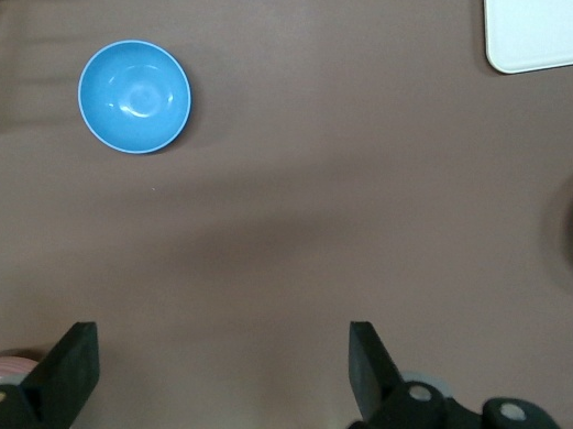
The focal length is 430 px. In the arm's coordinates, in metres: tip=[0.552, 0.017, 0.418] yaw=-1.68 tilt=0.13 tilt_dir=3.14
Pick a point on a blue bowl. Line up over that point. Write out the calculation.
Blue bowl: at (134, 99)
Going straight down, the gripper lands at: (239, 148)
Gap right in the image ≈ -0.134 m
Gap up in the image ≈ 0.070 m
Image right, in the arm's axes = (cos(yaw), sin(yaw)) = (cos(-1.68), sin(-1.68)) = (-0.109, -0.994)
Image up, in the arm's axes = (-sin(yaw), cos(yaw)) = (0.994, -0.109)
Move = gap right × image right + gap up × image up = -0.134 × (-0.109, -0.994) + 0.070 × (0.994, -0.109) = (0.084, 0.126) m
Goal = tip + move = (0.552, 0.017) + (0.084, 0.126) = (0.636, 0.143) m
Distance to move = √(0.084² + 0.126²) = 0.151 m
Lined up before the move (within 0.02 m)? 0.151 ≥ 0.02, so no
